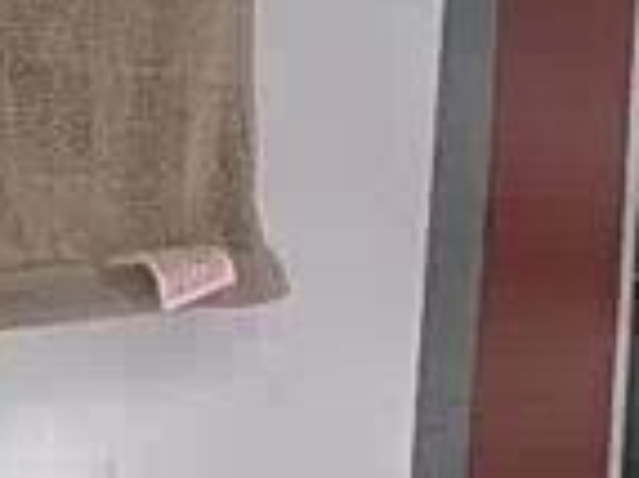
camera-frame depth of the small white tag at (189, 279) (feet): 0.9
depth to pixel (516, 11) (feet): 7.4
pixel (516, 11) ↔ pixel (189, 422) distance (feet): 6.9
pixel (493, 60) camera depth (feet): 7.1
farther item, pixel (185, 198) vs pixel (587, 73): pixel (587, 73)
